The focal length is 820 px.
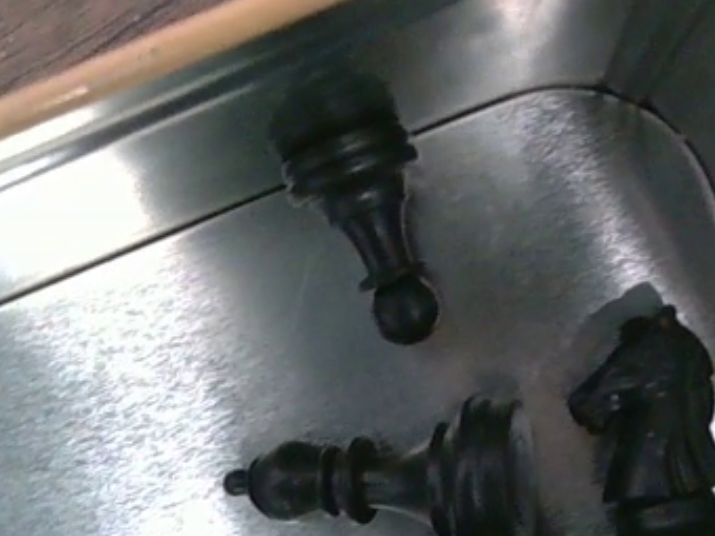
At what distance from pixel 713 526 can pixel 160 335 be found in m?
0.07

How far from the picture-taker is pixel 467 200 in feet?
0.35

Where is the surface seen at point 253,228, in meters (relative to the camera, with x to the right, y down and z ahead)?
(-0.013, -0.005, 0.111)

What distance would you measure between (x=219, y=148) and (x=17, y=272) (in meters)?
0.04

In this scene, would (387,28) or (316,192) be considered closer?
(387,28)

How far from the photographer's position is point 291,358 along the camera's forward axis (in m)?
0.11

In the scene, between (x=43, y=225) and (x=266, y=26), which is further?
(x=43, y=225)

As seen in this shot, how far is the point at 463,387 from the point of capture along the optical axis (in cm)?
10.5

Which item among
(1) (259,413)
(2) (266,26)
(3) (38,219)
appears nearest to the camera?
(2) (266,26)

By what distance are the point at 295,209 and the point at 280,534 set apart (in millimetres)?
43

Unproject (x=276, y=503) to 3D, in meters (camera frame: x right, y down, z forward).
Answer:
(-0.010, 0.029, 0.102)

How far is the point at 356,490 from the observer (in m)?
0.10

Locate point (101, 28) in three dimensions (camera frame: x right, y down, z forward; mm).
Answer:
(-34, -32, 118)

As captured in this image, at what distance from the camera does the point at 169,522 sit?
0.11 metres

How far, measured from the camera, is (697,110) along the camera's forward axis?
9.2 centimetres

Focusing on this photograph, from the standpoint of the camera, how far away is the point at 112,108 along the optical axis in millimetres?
68

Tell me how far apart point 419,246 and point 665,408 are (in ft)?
0.12

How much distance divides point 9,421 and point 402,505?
0.06 m

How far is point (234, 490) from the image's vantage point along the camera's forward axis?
0.11 meters

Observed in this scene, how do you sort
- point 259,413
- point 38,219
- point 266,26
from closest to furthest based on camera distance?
point 266,26, point 38,219, point 259,413

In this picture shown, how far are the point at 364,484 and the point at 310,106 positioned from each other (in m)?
0.04

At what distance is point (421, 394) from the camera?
0.11 meters

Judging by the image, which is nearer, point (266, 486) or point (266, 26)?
point (266, 26)
